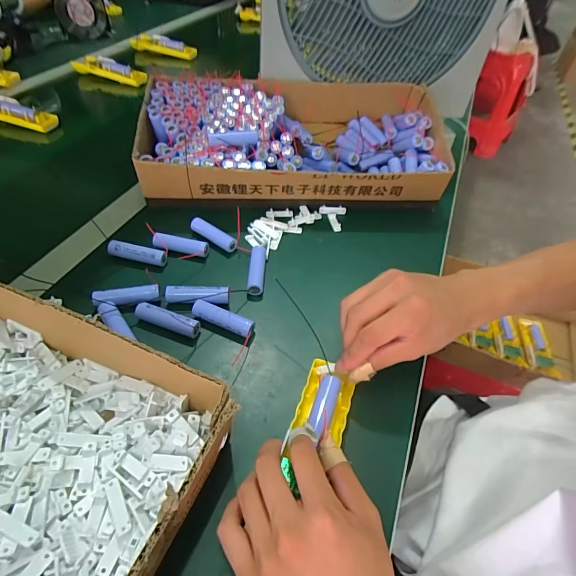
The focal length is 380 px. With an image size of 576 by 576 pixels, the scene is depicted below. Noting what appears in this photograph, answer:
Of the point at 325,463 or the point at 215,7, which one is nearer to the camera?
the point at 325,463

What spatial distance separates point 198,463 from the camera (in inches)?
9.04

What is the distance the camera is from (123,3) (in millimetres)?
1300

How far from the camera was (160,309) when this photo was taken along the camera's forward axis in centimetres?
38.5

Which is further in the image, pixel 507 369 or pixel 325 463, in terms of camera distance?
pixel 507 369

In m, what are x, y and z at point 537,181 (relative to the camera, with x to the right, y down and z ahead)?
(1.345, -0.574, 2.061)

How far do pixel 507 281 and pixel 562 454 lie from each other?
0.500ft

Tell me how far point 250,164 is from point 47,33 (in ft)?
3.142

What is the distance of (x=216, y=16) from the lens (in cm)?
123.0

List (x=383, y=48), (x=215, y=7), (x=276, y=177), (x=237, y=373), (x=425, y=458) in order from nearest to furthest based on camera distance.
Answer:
1. (x=237, y=373)
2. (x=425, y=458)
3. (x=276, y=177)
4. (x=383, y=48)
5. (x=215, y=7)

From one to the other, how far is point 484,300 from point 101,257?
1.344ft

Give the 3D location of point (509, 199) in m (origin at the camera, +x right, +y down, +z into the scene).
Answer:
(1.123, -0.449, 1.935)

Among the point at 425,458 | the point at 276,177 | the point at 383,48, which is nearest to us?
the point at 425,458

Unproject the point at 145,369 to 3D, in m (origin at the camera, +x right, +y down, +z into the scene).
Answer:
(-0.111, 0.064, 0.300)

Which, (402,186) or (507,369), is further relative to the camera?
(507,369)

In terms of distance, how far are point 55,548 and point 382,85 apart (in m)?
0.676

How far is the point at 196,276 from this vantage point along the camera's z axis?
1.485 feet

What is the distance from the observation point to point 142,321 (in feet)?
1.275

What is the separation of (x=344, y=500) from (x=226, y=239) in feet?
1.022

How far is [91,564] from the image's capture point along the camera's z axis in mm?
237

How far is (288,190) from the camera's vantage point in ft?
1.657

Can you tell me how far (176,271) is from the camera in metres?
0.448

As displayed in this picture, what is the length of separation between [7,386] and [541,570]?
1.389ft
